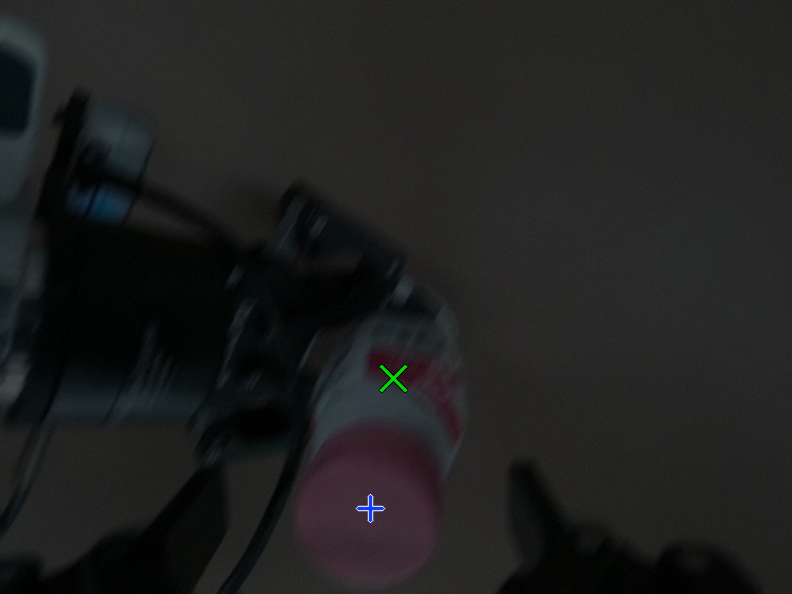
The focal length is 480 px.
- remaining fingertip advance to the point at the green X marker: 14 millimetres.
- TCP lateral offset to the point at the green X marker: Right 7 millimetres.
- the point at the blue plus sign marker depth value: 127 millimetres.
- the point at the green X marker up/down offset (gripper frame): Up 26 millimetres.
